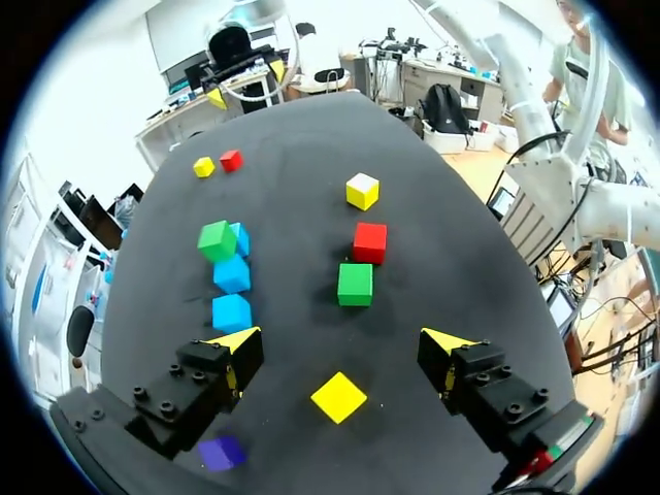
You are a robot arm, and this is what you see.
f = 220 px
The estimated depth of the yellow cube seen at x=339, y=396 from the camera is 5.3 inches.
Looking through the camera, point x=239, y=111 is about 93.1 inches away.
Comparing point x=258, y=337 and point x=343, y=152, the more distant object is point x=343, y=152.
Judging by eye, point x=457, y=166 is 59.8 inches from the camera.
Point x=424, y=423 has a depth from the camera of 5.3 inches.
Looking through the camera, point x=194, y=220 is about 11.7 inches away.
Relative to the camera, point x=437, y=191 sits at a depth of 11.2 inches.
The distance of the yellow cube seen at x=339, y=396 from point x=258, y=337 is about 3.2 inches.
